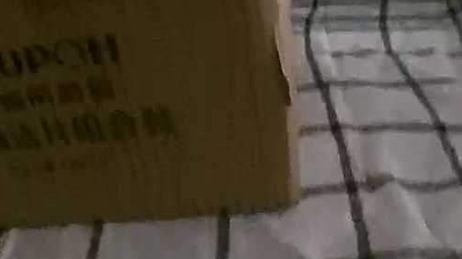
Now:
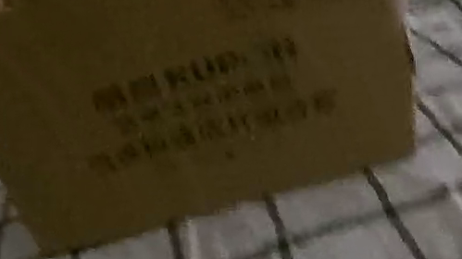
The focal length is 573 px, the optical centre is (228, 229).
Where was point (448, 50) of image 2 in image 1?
[417, 80]
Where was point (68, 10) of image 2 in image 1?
out of view
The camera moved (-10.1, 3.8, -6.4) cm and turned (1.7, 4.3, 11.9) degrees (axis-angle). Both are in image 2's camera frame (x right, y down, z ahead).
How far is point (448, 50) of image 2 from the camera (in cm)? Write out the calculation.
Same point in image 1: (417, 80)
Lens distortion: too large to triangulate
Estimated depth ≈ 40.9 cm
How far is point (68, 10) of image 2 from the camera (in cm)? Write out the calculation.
Same point in image 1: out of view, so can't triangulate
Estimated depth ≈ 23.9 cm
